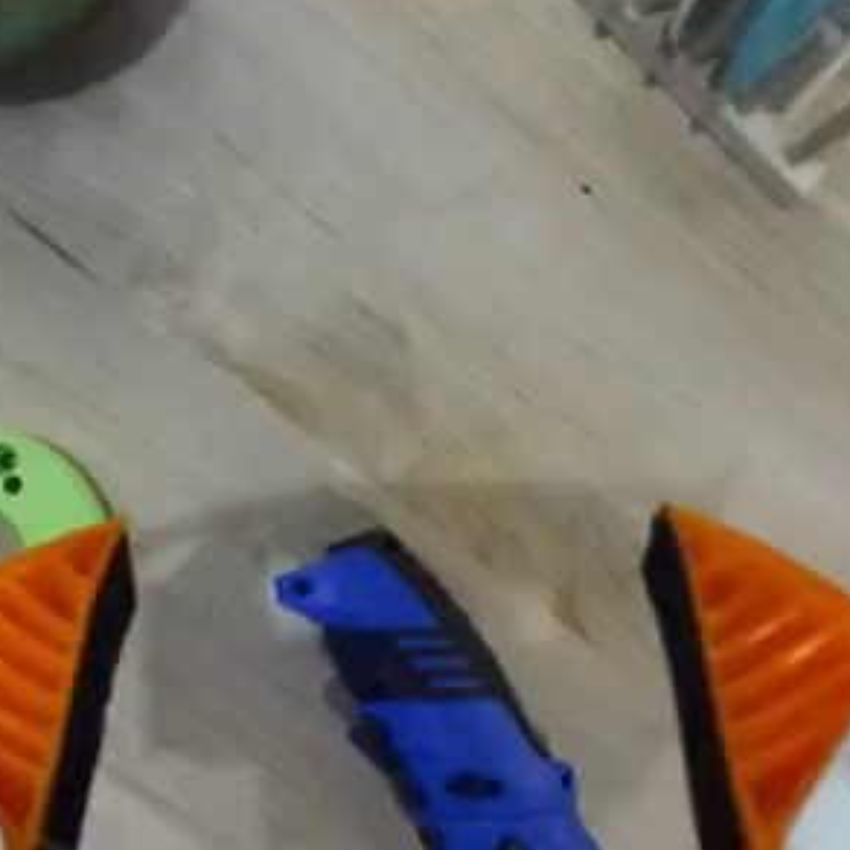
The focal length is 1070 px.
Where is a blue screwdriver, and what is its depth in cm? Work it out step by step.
Pixel: (458, 749)
Endpoints: (423, 841), (551, 756)
Size in pixels = √((551 - 423)² + (841 - 756)²) = 154 px
Real size ≈ 5.1 cm
Depth = focal length × real size / size in pixels = 1070 × 5.1 / 154 = 35.4 cm
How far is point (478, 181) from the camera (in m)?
0.39
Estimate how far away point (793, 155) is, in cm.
38.5
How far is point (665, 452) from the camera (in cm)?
39.4
